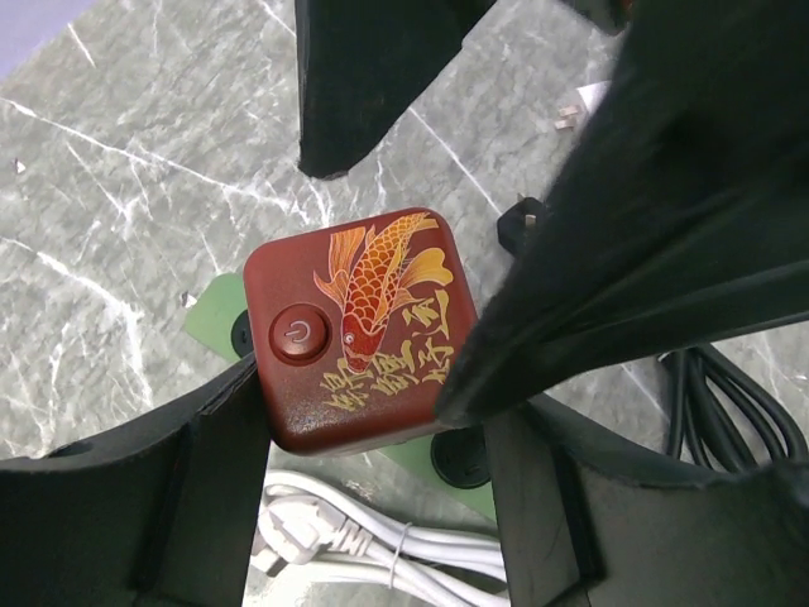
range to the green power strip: 30 cm
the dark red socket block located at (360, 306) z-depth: 12 cm
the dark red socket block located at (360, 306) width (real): 5 cm
